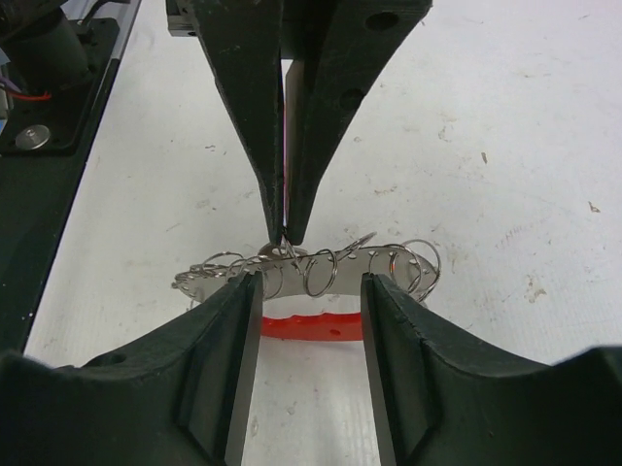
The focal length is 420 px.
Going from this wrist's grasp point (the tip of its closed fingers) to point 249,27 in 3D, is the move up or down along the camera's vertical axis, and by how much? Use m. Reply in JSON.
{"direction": "up", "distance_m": 0.066}

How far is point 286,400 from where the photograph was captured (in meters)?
0.259

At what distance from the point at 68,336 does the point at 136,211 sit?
0.348ft

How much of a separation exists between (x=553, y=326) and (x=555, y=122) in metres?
0.200

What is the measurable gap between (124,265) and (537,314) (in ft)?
0.969

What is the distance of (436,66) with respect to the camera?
1.391ft

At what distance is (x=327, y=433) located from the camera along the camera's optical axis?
248 mm

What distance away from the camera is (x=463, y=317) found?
0.927 ft

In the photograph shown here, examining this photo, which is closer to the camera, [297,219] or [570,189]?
[297,219]

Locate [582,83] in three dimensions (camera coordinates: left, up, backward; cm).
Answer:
(-26.6, 14.6, -40.3)

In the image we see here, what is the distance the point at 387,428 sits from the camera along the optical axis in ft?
0.336

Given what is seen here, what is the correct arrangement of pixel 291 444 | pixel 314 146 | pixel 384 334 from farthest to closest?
pixel 291 444
pixel 314 146
pixel 384 334

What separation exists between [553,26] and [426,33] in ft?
0.463

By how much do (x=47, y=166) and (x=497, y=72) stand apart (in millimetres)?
432

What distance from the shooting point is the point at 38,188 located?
35.6cm

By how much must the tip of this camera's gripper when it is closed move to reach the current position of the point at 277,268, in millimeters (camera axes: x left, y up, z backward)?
(13, 3, -26)

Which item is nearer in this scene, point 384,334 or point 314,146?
point 384,334

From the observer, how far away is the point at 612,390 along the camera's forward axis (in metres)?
0.032

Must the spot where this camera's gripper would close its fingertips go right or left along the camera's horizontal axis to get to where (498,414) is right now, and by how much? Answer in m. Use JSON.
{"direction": "right", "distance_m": 0.022}

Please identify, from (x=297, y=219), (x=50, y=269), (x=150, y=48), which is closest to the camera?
(x=297, y=219)

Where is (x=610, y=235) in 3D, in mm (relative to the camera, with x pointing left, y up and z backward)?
(-227, -2, -312)

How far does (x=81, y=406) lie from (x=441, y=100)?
1.343 ft

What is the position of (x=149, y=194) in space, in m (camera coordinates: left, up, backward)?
(0.133, 0.032, -0.349)

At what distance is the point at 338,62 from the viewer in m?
0.113

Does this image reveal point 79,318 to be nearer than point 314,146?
No

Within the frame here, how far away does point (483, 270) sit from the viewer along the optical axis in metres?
0.301

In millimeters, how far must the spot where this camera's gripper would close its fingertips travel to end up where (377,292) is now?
34
